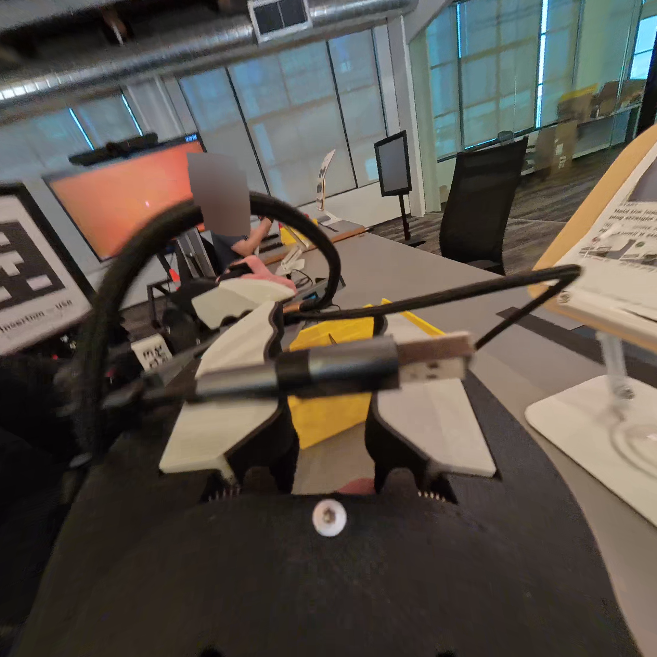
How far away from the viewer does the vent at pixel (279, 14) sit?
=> 3194 mm
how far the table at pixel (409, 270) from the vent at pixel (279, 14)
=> 4144 mm
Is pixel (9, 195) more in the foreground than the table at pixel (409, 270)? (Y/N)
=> Y
